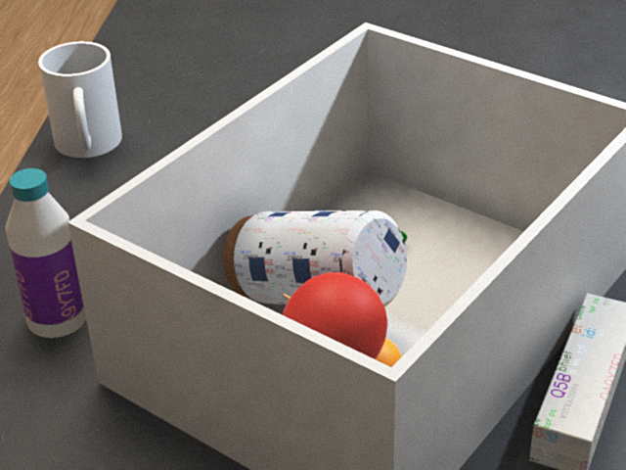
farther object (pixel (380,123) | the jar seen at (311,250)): pixel (380,123)
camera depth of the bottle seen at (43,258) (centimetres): 98.5
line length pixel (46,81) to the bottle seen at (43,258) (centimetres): 30.9
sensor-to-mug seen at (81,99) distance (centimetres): 120.5
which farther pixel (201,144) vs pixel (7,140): pixel (7,140)
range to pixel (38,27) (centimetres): 327.4
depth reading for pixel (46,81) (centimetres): 122.8
